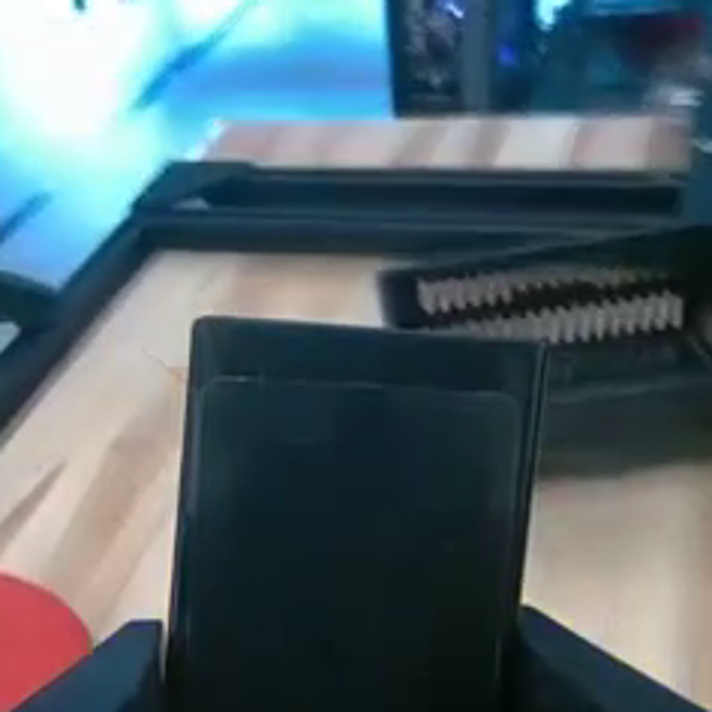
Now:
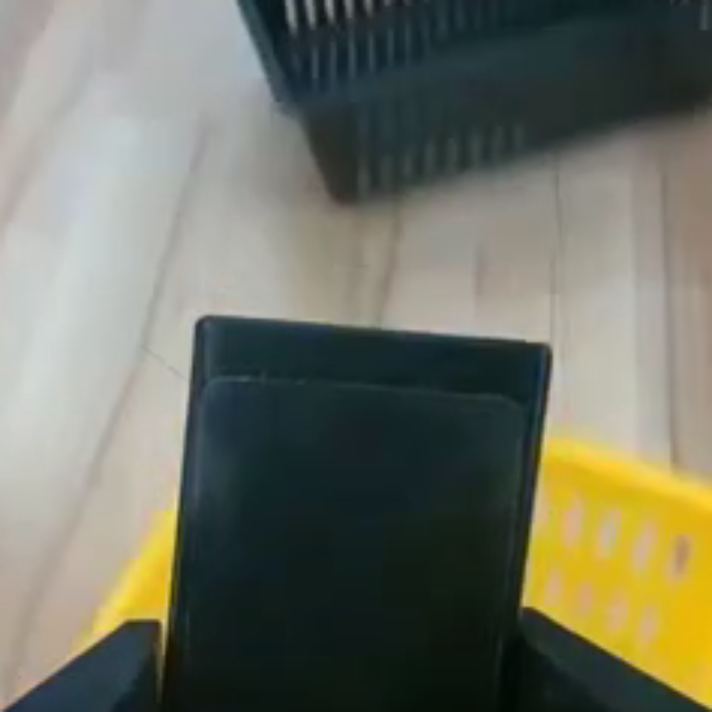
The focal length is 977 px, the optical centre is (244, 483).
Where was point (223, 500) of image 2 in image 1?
moved
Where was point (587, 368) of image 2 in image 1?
[627, 637]
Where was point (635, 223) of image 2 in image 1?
[680, 533]
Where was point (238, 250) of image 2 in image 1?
hidden
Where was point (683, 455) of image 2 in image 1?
hidden
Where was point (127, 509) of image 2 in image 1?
hidden
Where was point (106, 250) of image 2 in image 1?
hidden
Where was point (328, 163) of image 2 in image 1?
hidden
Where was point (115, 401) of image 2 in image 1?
hidden
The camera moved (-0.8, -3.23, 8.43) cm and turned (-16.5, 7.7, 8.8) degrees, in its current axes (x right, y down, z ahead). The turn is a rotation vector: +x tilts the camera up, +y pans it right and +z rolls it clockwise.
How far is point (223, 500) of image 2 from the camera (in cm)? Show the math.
Match in image 1: it moved, so can't triangulate
Depth: about 9.4 cm
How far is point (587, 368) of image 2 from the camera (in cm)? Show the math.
Match in image 1: (627, 637)
Lens distortion: small
With the camera's turn undone = (627, 637) rotated by (16.5, -7.7, -8.8) degrees = (480, 305)
Disparity in x = 480 - 587 = -107 px
Pixels from centre = 480 - 244 = 236 px
Depth = (focal length * move right - pixels from centre * move ahead) / disparity = (977 * (-0.8) - 236 * 8.43) / (-107) = (-781.6 - 1989.48) / (-107) = -2771.08 / (-107) = 25.9 cm
